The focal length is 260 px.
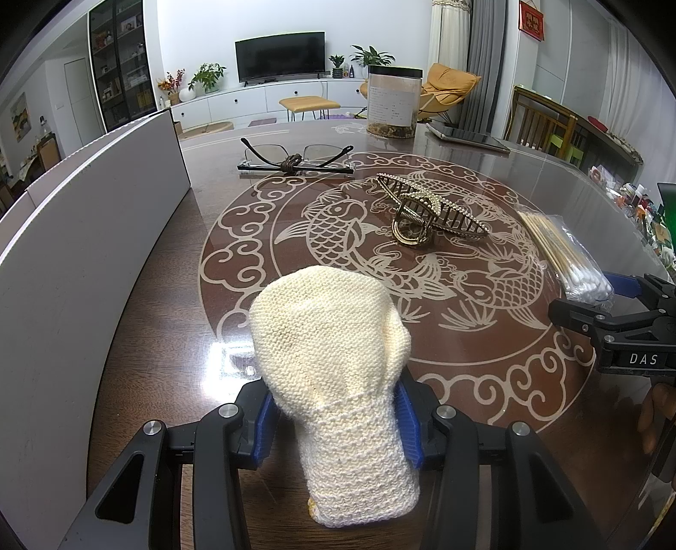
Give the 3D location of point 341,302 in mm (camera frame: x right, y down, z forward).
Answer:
(1, 11, 102)

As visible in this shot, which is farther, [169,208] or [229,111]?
[229,111]

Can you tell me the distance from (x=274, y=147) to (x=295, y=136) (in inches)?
2.18

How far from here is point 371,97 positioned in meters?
0.345

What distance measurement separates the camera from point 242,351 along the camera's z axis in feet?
0.432

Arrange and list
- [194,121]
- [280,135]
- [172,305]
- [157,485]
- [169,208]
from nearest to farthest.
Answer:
[157,485] → [172,305] → [169,208] → [280,135] → [194,121]

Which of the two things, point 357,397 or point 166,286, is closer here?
point 357,397

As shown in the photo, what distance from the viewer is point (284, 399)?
0.082m

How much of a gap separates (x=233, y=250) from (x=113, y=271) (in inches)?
3.74

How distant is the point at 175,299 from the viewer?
0.505 ft

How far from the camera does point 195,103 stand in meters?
2.005

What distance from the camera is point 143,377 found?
114mm

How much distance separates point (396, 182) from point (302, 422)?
8.02 inches

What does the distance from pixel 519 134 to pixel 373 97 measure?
7.575ft

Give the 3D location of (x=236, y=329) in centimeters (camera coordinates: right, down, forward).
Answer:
(-5.8, 3.1, 14.1)

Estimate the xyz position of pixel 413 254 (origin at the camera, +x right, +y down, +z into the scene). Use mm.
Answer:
(54, -15, 185)

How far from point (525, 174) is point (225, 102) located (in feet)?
9.165

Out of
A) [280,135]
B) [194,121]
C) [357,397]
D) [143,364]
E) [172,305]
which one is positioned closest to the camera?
[357,397]

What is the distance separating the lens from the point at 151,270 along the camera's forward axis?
17.3cm

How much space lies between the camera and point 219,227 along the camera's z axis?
0.679 feet

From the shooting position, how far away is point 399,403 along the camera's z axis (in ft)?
0.276

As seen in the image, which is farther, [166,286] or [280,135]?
[280,135]
